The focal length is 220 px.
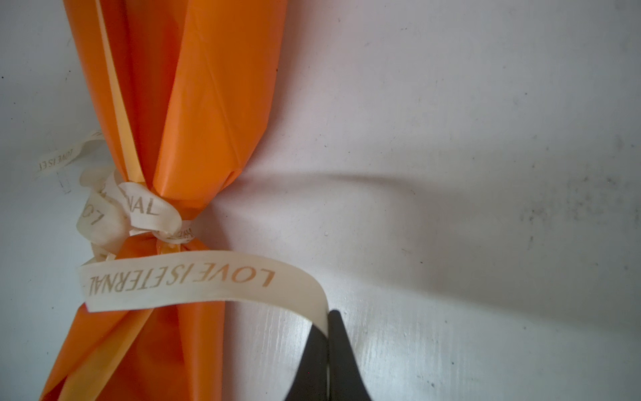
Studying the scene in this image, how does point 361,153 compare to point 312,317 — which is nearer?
point 312,317

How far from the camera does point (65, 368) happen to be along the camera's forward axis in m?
0.119

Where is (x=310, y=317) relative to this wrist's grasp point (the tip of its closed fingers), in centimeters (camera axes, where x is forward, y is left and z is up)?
(-1.1, 0.5, 0.8)

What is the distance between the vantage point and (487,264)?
13.9 cm

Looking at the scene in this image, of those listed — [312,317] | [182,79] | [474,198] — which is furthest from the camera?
[474,198]

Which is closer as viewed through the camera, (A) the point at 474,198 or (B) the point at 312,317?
(B) the point at 312,317

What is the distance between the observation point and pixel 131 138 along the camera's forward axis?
142 mm

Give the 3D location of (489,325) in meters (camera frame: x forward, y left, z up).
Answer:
(0.136, -0.098, -0.074)

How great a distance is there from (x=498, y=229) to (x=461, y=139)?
5.8 centimetres

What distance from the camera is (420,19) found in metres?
0.162

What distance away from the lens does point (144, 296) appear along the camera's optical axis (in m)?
0.096

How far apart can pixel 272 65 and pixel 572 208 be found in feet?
0.665

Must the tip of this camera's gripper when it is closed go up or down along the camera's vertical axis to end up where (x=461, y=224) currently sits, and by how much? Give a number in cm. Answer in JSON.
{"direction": "up", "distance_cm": 3.3}

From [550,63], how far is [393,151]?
0.344ft

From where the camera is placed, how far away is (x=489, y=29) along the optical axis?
0.149 m

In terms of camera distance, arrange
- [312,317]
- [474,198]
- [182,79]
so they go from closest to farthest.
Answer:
[312,317] → [182,79] → [474,198]

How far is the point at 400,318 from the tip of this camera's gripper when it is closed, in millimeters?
79

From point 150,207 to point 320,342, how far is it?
5.56 inches

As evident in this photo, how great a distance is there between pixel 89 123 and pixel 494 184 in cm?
40.0

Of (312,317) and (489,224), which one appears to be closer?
(312,317)

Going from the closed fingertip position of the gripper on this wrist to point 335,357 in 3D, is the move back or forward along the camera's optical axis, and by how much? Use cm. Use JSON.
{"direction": "back", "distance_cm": 2.7}

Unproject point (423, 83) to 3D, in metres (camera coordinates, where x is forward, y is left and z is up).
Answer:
(0.157, -0.067, 0.073)

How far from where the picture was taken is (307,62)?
182 millimetres

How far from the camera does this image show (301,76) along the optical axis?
7.17 inches

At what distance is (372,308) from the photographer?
155 millimetres

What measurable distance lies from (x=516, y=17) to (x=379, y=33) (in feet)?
0.288

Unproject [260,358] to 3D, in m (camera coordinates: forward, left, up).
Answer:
(0.173, 0.052, -0.118)
